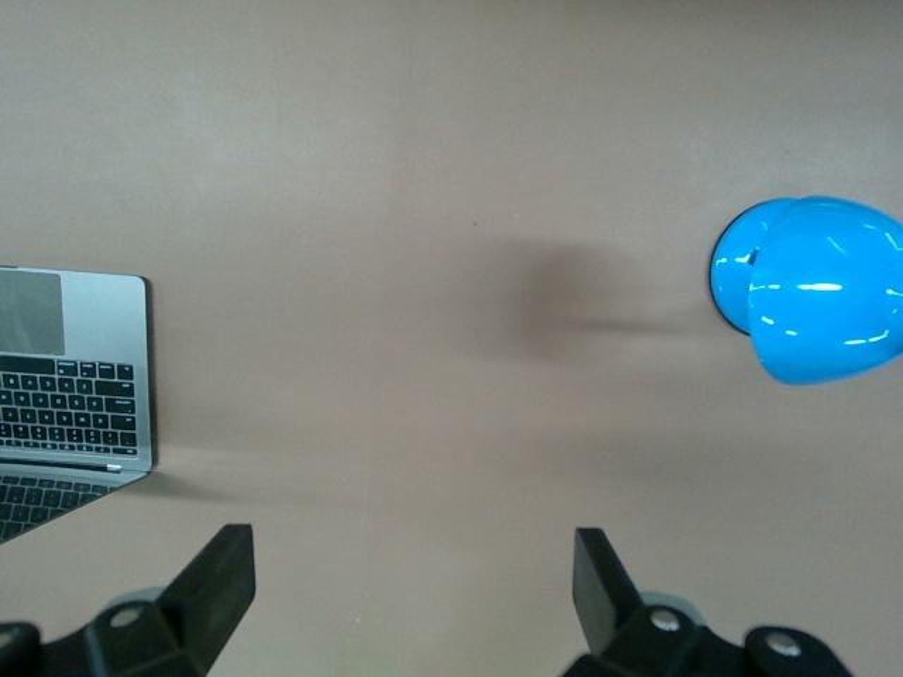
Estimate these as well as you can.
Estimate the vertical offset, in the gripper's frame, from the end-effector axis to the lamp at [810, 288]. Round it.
Move the gripper 7 cm up.
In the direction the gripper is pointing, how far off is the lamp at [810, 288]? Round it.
15 cm more.
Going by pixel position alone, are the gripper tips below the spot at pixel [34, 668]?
No.
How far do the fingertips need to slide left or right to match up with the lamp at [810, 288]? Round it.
It comes to 21 cm to the right.
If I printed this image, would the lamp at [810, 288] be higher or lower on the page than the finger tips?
In the image, the lamp at [810, 288] appears higher than the finger tips.
